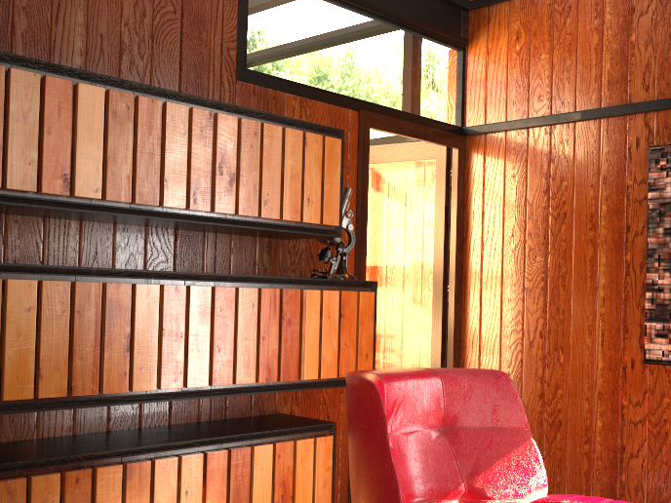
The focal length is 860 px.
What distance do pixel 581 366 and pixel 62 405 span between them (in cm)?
222

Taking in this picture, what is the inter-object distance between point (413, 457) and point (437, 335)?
1.95m

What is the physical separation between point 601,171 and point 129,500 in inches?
92.0

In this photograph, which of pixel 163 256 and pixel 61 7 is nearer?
pixel 61 7

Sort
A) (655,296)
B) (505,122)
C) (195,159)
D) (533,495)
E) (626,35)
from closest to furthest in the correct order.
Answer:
(533,495)
(195,159)
(655,296)
(626,35)
(505,122)

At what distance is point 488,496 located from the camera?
2.21 m

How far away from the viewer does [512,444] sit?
2.26 m

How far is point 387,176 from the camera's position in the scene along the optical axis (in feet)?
14.3

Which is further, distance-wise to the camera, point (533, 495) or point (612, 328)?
point (612, 328)

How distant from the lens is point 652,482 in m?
3.40

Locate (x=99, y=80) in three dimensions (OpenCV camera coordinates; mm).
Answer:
(-658, -478, 2457)

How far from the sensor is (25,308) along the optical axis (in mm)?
2259

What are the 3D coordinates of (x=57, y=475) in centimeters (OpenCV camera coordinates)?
(-74, 60, 231)

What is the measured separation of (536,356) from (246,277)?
63.0 inches

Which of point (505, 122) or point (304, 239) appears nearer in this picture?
point (304, 239)

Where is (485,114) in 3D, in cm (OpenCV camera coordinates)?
(71, -65, 409)

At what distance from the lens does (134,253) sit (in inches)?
113

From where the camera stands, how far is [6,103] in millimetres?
2266

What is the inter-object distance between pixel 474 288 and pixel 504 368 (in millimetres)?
410

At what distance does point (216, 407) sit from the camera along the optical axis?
121 inches

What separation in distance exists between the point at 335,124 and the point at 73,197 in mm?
1396

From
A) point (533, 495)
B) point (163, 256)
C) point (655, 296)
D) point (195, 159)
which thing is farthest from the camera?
point (655, 296)

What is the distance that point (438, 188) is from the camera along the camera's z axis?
417cm
